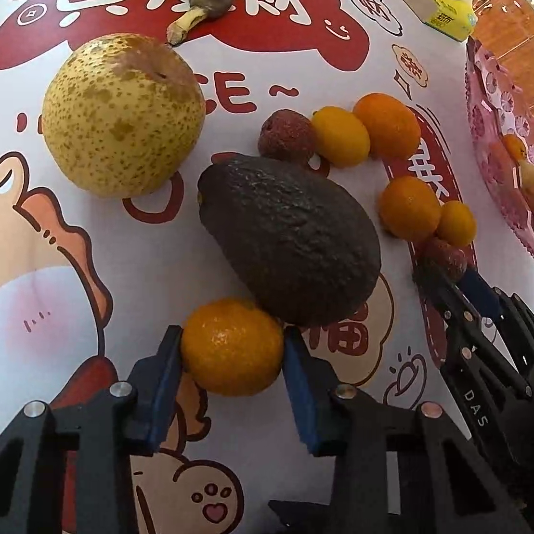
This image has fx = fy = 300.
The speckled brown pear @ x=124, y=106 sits 78 millimeters from the camera.
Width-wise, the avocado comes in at 51 millimeters.
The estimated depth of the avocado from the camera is 95 millimeters.
